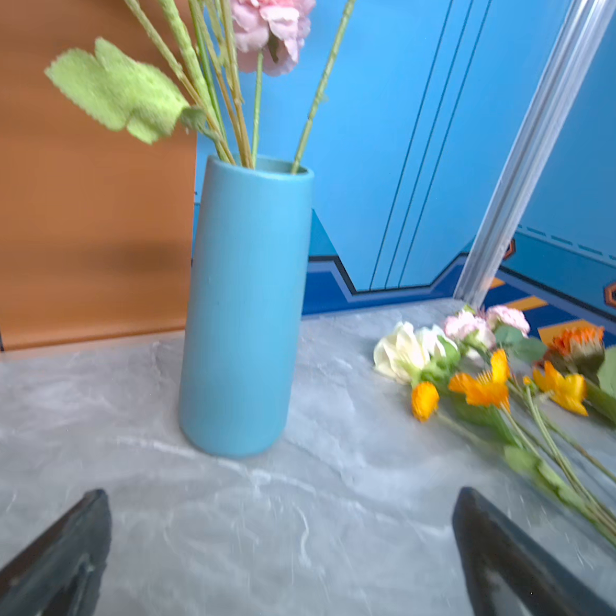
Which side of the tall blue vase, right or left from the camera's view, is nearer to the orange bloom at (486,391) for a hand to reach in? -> right
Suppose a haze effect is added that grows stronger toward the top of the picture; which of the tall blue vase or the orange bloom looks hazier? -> the tall blue vase
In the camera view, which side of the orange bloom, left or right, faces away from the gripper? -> right
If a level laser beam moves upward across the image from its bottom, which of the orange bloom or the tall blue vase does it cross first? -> the orange bloom
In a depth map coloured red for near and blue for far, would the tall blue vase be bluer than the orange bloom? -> no
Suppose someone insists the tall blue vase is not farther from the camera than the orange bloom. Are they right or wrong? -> right
